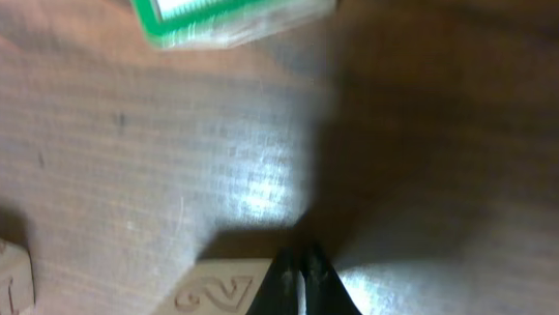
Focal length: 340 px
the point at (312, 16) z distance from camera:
8 cm.
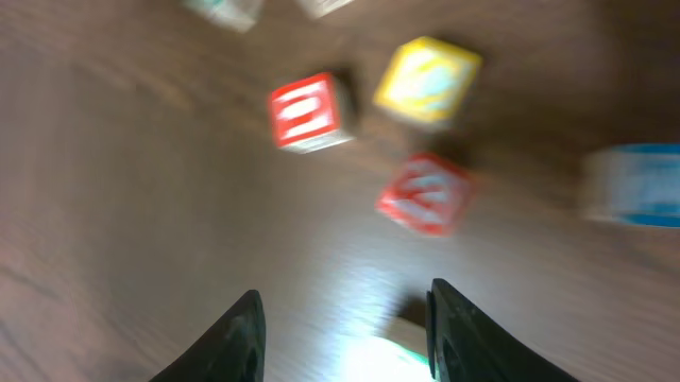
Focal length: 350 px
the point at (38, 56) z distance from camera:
29 cm.
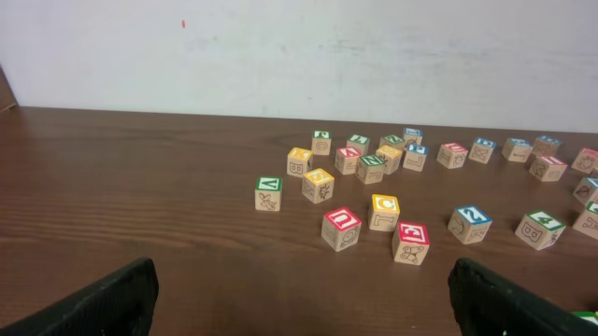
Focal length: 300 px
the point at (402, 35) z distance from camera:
54 cm.
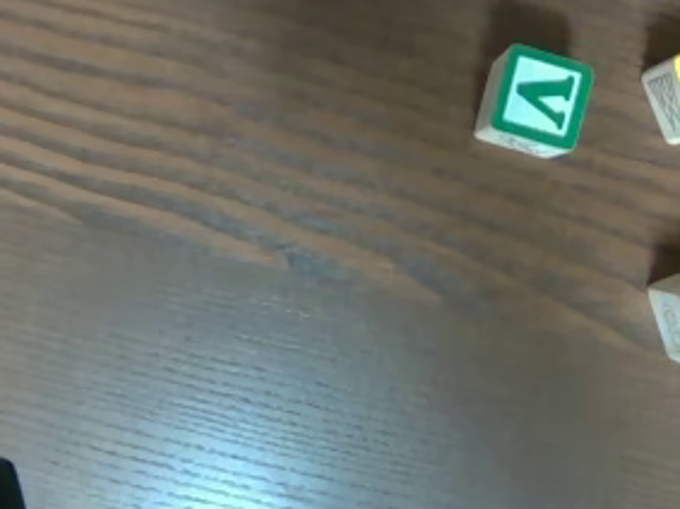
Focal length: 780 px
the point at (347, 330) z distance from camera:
29 cm.
